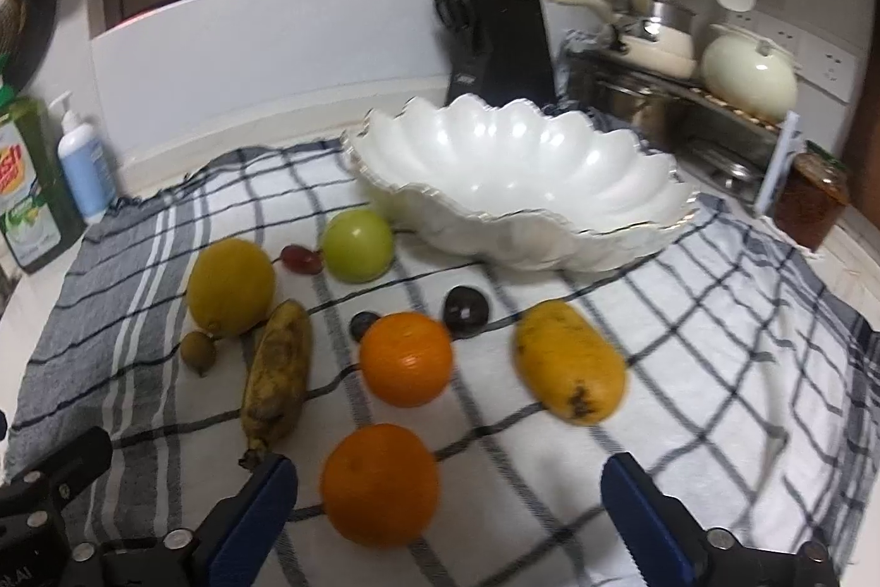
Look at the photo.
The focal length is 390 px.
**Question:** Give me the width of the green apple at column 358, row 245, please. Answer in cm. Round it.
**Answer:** Probably around 5 cm.

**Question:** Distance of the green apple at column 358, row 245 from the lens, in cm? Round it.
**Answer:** 23 cm.

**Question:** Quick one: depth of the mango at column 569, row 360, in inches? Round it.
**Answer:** Around 7 in.

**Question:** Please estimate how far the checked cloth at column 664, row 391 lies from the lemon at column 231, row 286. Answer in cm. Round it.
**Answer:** Straight line: 25 cm.

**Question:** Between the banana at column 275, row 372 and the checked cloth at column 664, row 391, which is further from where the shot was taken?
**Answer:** The checked cloth.

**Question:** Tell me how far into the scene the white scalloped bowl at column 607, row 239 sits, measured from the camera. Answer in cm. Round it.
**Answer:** About 19 cm from the camera.

